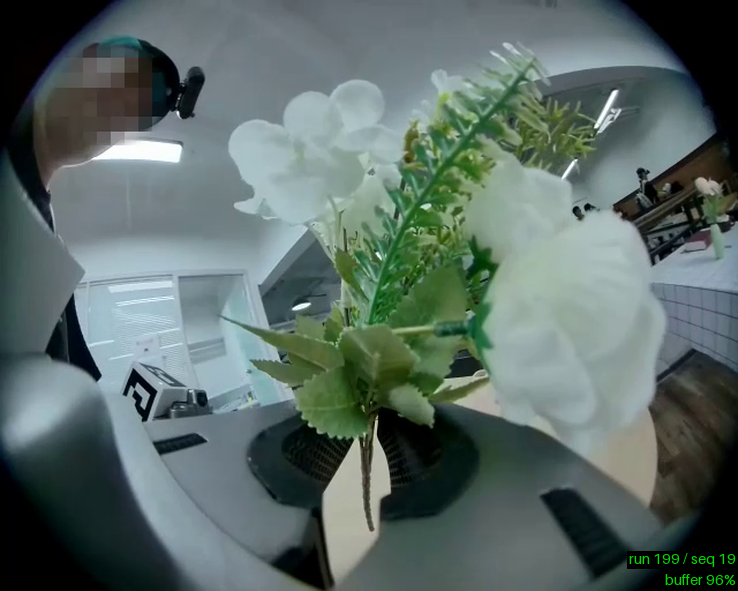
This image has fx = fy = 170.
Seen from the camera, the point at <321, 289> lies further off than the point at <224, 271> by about 293 centimeters.
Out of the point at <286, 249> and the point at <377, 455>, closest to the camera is the point at <377, 455>.
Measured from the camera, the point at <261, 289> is 235 centimeters away.
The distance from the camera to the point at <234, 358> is 276 centimeters.
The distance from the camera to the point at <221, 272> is 183 centimeters.
